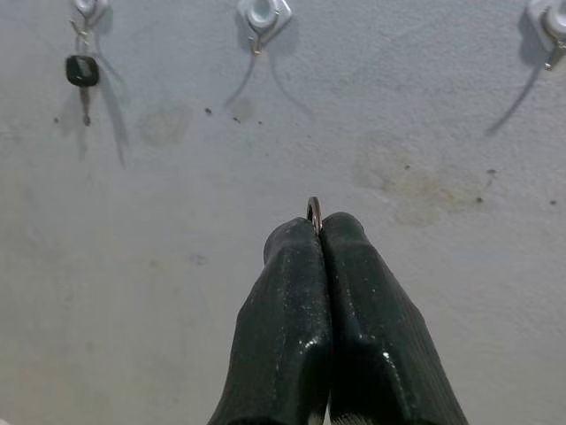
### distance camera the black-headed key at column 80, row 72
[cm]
The black-headed key at column 80, row 72 sits about 42.6 cm away.

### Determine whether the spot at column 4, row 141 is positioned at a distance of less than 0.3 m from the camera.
No

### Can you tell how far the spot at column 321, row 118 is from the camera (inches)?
Around 14.3 in.

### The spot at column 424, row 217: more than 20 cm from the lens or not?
Yes

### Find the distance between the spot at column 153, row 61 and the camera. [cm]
41.4 cm, roughly.

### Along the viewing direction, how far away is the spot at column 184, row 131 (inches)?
I'd estimate 16.7 in.

